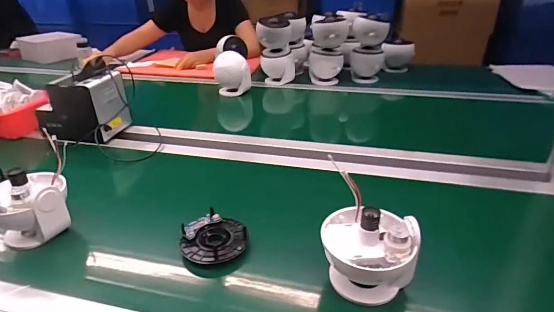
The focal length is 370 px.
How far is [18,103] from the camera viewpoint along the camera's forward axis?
3.101ft

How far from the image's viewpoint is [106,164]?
36.12 inches

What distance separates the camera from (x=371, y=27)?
119.3cm

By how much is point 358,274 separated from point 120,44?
1533 millimetres

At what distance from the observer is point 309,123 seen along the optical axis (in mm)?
1443

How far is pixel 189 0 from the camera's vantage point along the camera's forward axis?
1615 mm

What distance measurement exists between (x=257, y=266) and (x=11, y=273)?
0.67m

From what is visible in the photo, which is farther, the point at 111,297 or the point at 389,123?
the point at 389,123

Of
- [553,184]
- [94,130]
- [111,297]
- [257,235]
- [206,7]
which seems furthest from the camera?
[206,7]

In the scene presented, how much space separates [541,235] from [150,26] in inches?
63.81

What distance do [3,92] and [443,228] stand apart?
125.9cm

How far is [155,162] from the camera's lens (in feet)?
3.31

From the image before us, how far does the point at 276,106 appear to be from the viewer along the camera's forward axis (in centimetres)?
135.9

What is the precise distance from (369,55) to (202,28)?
77.8 centimetres

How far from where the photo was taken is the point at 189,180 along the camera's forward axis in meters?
1.06

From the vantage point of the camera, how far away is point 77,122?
86.6cm

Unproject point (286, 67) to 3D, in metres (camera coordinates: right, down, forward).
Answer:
(0.031, -0.302, 1.261)

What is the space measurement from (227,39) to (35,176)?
2.834ft

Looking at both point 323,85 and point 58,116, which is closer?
point 58,116

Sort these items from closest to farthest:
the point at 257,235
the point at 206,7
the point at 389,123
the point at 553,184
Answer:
the point at 553,184, the point at 257,235, the point at 389,123, the point at 206,7

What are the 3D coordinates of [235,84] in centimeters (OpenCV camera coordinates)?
(-13.3, -22.9, 119.2)

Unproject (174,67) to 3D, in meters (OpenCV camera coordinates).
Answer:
(-0.405, -0.349, 1.456)

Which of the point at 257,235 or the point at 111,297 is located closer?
the point at 111,297
